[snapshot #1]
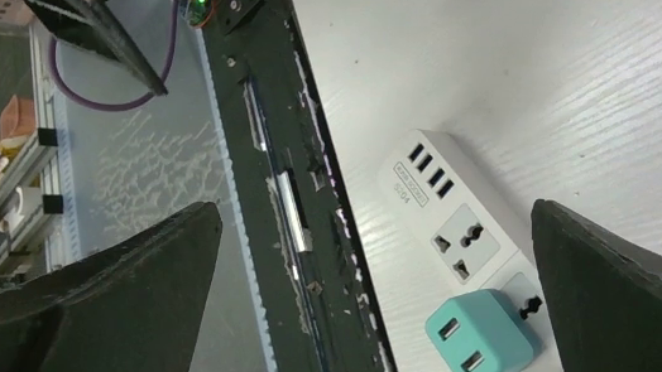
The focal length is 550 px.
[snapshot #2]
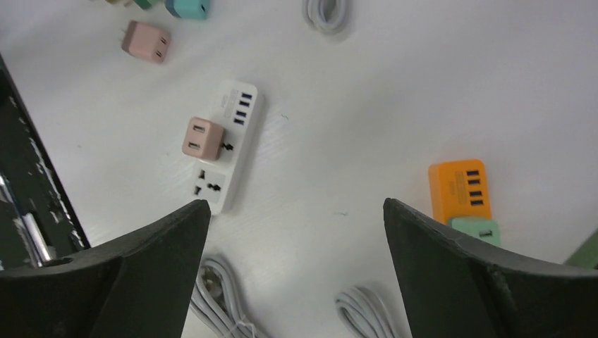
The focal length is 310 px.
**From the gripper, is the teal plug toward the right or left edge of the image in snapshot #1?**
Right.

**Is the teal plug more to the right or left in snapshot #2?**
Right.

